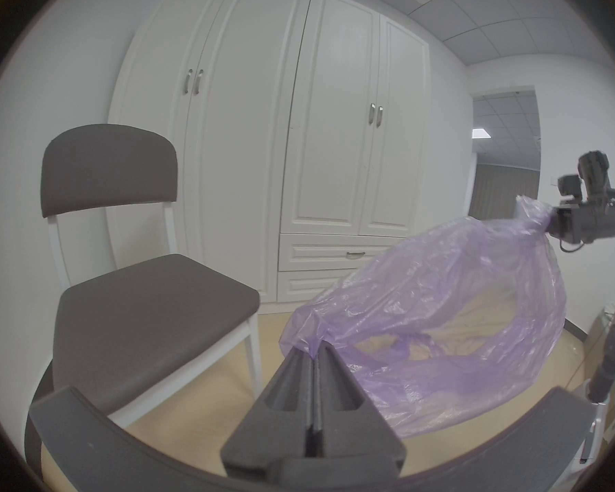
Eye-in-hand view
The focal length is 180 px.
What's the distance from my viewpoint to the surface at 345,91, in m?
0.633 m
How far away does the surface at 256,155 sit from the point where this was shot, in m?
0.641 m
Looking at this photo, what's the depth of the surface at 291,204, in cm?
74.7 cm
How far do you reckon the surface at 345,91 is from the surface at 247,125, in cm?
45.7 cm
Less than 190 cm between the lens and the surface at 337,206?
yes
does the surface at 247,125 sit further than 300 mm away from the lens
yes
